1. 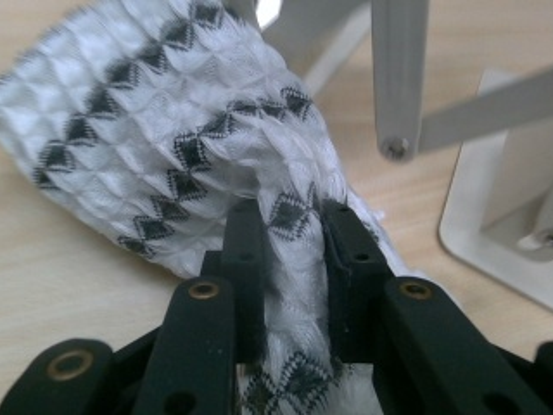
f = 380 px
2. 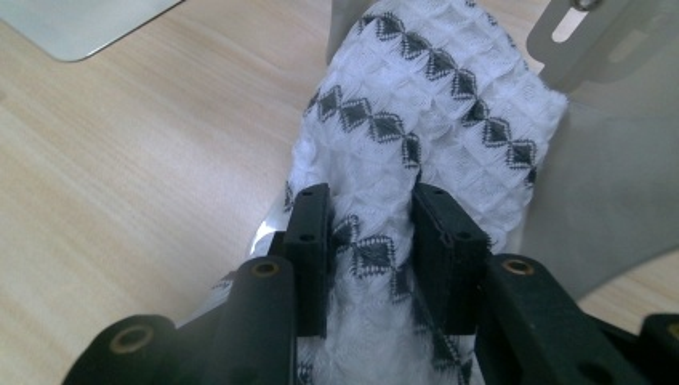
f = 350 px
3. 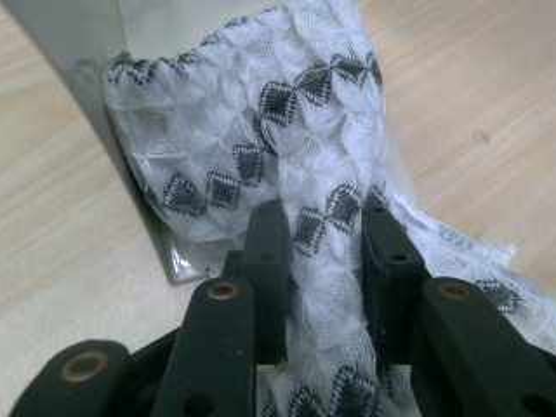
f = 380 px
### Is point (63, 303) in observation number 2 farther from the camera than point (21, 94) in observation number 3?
no

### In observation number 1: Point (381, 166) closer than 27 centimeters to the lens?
yes

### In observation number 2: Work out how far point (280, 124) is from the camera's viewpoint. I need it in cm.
about 14.1 centimeters

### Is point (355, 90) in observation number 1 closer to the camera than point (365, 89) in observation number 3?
no

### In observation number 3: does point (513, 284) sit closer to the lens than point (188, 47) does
yes

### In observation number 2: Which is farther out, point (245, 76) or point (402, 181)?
point (245, 76)

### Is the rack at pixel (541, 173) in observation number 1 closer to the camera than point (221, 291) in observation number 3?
no

